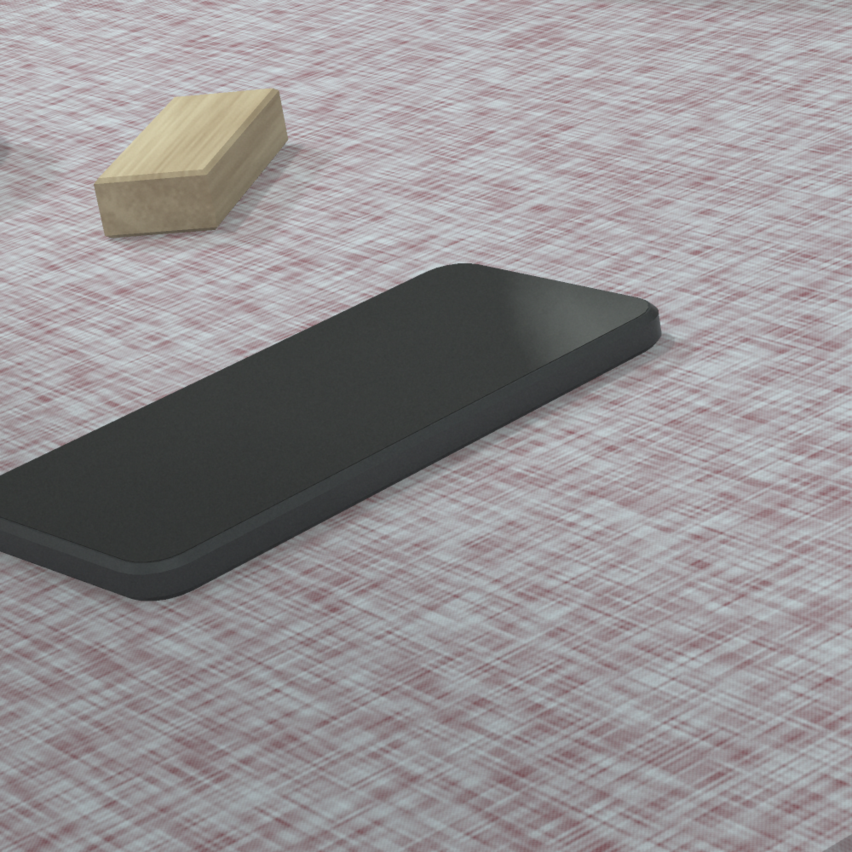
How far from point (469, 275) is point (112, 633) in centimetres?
16.0

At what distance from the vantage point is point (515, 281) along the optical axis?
0.71m

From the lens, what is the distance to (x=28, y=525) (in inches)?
24.87

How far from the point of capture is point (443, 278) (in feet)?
2.38

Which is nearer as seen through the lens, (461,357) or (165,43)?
(461,357)

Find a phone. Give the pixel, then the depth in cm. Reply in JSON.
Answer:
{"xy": [311, 427], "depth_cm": 65.4}

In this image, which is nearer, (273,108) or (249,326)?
(249,326)

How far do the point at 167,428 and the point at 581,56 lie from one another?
0.892 feet

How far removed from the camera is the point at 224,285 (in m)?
0.77

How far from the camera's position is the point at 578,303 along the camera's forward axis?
0.69 meters

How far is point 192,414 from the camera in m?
0.67

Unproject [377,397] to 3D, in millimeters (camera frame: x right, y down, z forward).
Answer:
(-10, -6, 664)

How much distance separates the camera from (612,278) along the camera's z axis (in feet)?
2.39

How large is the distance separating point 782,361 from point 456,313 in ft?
0.25

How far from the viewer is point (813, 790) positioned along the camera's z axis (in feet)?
1.65

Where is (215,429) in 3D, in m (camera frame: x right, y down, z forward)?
(-0.044, 0.001, 0.662)

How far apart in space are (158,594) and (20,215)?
26.4cm

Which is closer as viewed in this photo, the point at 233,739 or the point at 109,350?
the point at 233,739
